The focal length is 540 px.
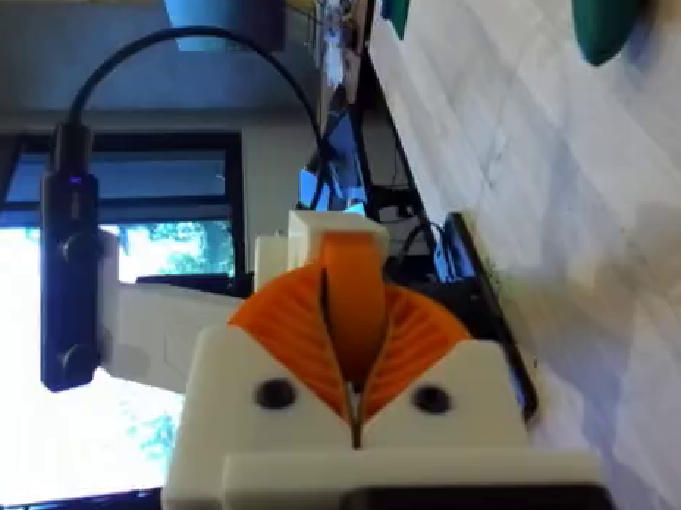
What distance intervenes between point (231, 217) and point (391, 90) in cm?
236.4

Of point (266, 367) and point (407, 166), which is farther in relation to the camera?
point (407, 166)

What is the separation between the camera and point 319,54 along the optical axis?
1734 millimetres

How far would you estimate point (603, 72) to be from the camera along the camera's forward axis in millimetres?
297

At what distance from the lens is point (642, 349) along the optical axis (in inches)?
10.91

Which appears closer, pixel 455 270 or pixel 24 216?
pixel 455 270

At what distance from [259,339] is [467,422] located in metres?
0.052

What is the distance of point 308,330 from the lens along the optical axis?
13.5cm

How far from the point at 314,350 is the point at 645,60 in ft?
0.793

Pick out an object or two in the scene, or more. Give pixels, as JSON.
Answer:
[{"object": "white holder", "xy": [311, 230]}]

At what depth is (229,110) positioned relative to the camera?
10.186 ft

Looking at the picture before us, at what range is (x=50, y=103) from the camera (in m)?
2.929

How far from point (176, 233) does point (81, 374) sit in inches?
110.68

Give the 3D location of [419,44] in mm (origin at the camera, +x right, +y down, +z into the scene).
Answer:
(90, -242, 612)

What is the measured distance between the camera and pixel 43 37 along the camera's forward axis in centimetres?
260.5

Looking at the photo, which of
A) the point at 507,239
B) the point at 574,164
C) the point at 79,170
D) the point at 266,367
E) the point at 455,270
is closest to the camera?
the point at 266,367

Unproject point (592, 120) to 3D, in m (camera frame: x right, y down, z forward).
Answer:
(0.146, -0.078, 0.309)

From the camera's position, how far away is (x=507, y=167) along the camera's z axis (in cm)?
41.3
